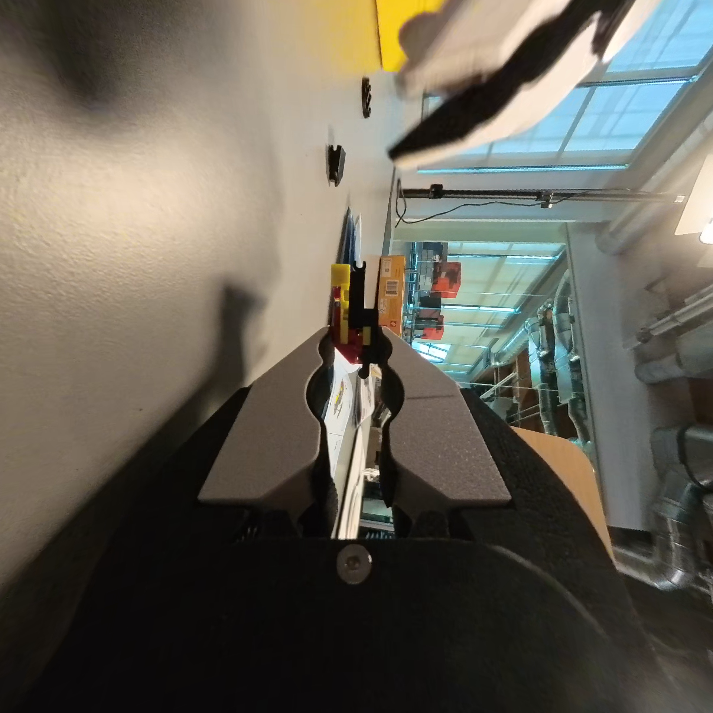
Question: How far off is the lego model seen at (353, 308) from whoever took this picture? Give it in mm. A rough figure will do.
Answer: Approx. 129 mm.

Question: Depth comparison between the surface at (356, 160) and the surface at (257, 451): which is farther?
Answer: The surface at (356, 160).

Question: what depth is the surface at (662, 374) at
Give it in mm. A rough figure will do.
Answer: Approx. 2358 mm.

Question: Tell me the distance from the viewpoint to the surface at (272, 479). Give it in mm. A rough figure will do.
Answer: Approx. 68 mm.

Question: In this picture, how far from the camera is the surface at (540, 391)? Give it in mm. A rough figure will do.
Answer: Approx. 4299 mm.

Question: Estimate the distance from the camera to the surface at (123, 14). Give it in mm. A rough figure will do.
Answer: Approx. 63 mm.

